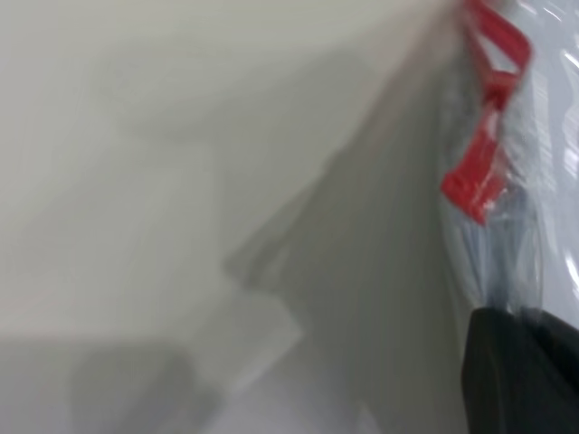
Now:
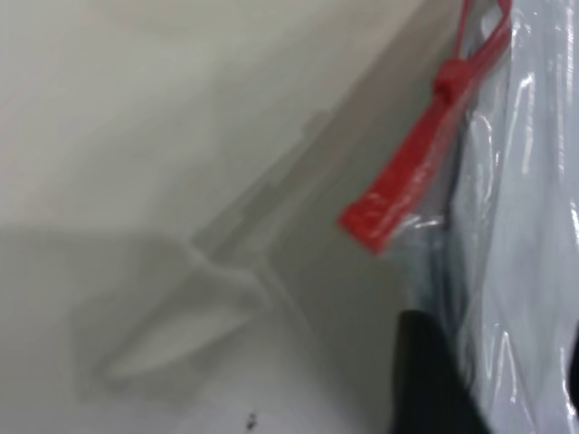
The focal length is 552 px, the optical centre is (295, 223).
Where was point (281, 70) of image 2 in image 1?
[233, 66]
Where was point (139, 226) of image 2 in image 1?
[70, 198]
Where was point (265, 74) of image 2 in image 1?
[216, 68]
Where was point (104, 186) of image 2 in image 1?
[35, 155]
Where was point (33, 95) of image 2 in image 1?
out of view
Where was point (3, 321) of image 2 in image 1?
out of view
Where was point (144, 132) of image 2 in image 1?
[83, 107]
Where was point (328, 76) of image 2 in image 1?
[282, 77]
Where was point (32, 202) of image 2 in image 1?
out of view
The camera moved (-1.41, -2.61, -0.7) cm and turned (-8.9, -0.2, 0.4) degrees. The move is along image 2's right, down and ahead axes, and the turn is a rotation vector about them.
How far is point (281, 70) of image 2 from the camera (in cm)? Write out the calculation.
Same point in image 1: (233, 66)
Lens distortion: small
Corrected for the turn = (233, 66) rotated by (8.9, 0.2, -0.4) degrees = (230, -31)
Parallax in y = -31 - 70 = -101 px
Pixels from centre = -31 - 223 = -254 px
Depth = (focal length × move down - pixels from centre × move ahead) / parallax = (552 × (-2.61) - (-254) × (-0.7)) / (-101) = (-1440.72 - 177.8) / (-101) = -1618.52 / (-101) = 16.0 cm
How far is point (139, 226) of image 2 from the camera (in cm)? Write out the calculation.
Same point in image 1: (70, 198)
Lens distortion: small
Corrected for the turn = (70, 198) rotated by (8.9, 0.2, -0.4) degrees = (67, 112)
Parallax in y = 112 - 226 = -114 px
Pixels from centre = 112 - 223 = -111 px
Depth = (focal length × move down - pixels from centre × move ahead) / parallax = (552 × (-2.61) - (-111) × (-0.7)) / (-114) = (-1440.72 - 77.7) / (-114) = -1518.42 / (-114) = 13.3 cm
